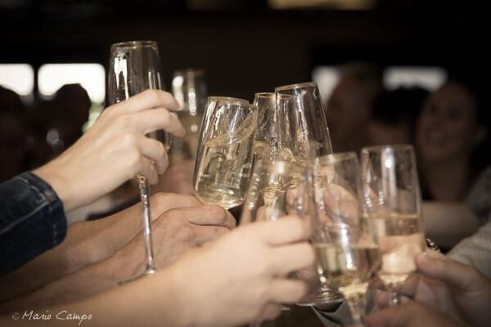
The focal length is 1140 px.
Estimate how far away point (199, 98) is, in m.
2.02
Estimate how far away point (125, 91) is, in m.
1.32
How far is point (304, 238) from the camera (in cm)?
116.2
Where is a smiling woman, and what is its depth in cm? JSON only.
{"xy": [452, 140], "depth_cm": 247.1}
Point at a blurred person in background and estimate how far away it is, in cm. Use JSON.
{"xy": [353, 105], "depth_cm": 292.6}
